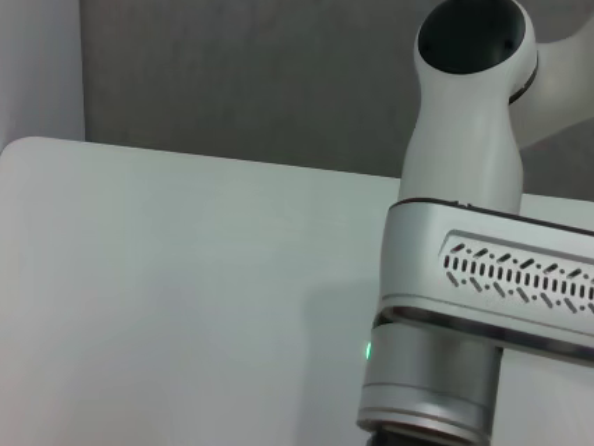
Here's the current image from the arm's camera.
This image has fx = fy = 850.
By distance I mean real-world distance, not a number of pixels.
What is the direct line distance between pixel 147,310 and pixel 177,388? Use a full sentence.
From pixel 147,310 to pixel 177,388 it is 74 mm.
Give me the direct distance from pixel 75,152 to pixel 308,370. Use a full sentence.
The distance from pixel 75,152 to pixel 308,370 is 306 mm.
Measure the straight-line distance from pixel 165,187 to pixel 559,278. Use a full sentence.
Pixel 559,278 lies at a distance from pixel 165,187 of about 462 mm.
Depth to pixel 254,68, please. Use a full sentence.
Pixel 254,68 lies at roughly 1056 mm from the camera.
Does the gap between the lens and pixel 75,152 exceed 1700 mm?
nope
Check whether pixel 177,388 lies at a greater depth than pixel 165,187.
nope
